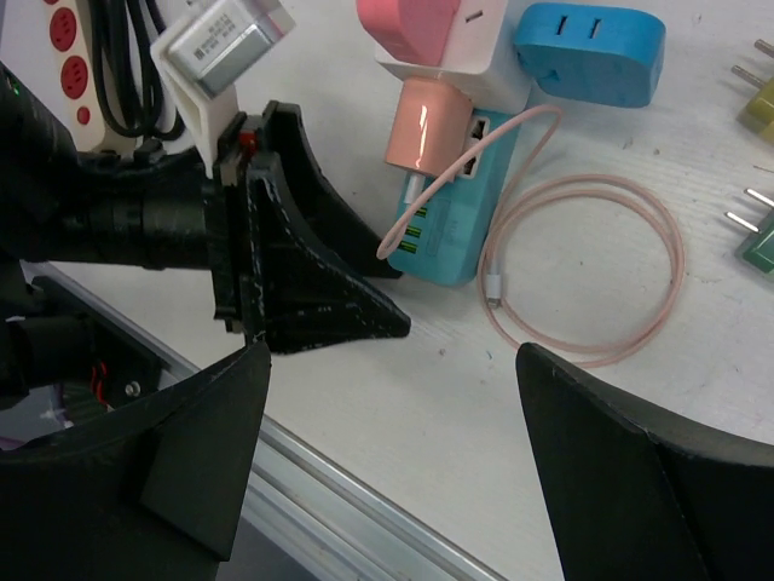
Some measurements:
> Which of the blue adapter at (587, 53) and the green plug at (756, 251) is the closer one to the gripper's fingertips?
The blue adapter.
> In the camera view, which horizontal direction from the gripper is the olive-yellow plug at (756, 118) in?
Right.
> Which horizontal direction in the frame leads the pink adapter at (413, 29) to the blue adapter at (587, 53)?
Right.
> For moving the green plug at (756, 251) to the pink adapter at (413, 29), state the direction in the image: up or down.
Up.
